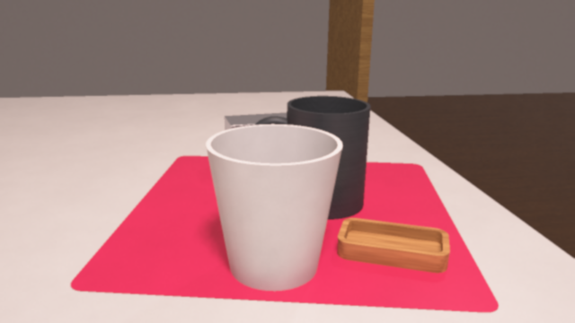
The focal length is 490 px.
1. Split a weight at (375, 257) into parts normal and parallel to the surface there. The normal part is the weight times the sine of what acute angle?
0 degrees.
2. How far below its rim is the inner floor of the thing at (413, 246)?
0.9 cm.
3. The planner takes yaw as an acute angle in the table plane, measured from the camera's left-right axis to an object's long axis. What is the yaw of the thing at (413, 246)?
15 degrees.
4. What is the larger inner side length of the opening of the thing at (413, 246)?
7.1 cm.
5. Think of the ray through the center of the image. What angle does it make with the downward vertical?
70 degrees.
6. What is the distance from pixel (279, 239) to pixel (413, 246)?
12.2 cm.
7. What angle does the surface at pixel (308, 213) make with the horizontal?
82 degrees.
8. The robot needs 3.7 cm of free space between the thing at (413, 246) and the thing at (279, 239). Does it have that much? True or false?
False.
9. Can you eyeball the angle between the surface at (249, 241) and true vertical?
8 degrees.
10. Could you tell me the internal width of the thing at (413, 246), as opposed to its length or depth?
3.4 cm.
